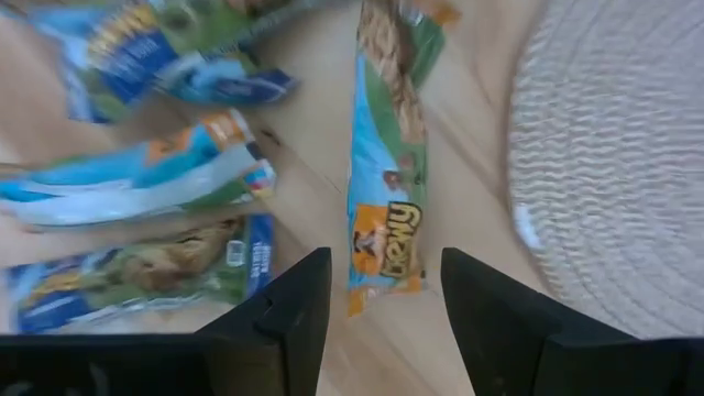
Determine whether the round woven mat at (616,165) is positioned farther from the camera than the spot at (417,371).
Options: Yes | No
No
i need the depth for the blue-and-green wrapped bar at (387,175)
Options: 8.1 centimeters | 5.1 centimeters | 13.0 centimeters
13.0 centimeters
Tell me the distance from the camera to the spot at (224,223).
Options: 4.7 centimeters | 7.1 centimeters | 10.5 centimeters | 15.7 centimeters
15.7 centimeters
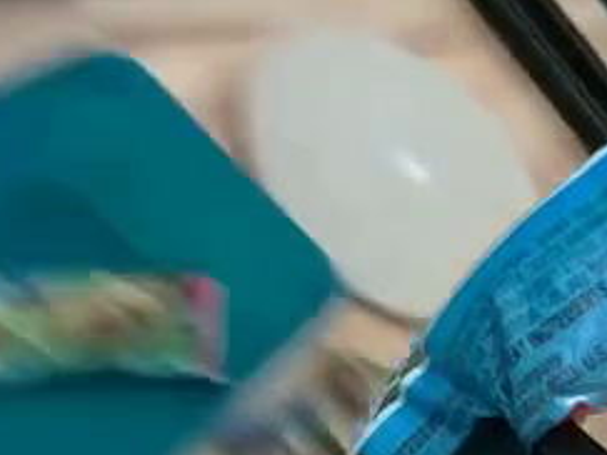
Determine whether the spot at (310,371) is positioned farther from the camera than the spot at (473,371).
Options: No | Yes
Yes
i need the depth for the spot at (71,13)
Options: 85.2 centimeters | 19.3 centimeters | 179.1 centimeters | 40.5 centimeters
40.5 centimeters
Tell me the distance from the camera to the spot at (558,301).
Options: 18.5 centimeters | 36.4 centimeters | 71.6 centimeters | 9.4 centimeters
9.4 centimeters
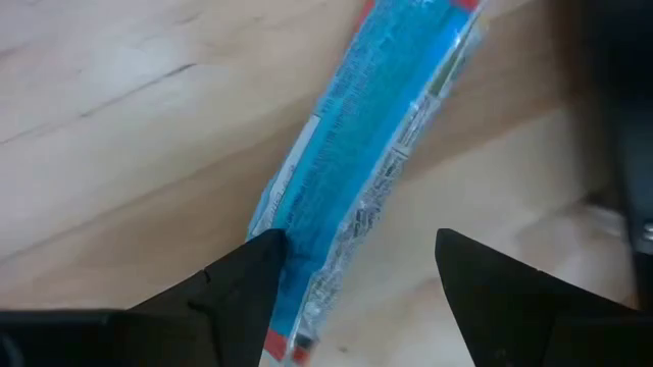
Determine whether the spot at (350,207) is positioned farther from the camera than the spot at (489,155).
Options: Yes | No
No
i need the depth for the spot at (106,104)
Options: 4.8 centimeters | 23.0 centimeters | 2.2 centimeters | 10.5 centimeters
10.5 centimeters
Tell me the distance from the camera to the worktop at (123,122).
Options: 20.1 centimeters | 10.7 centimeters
10.7 centimeters
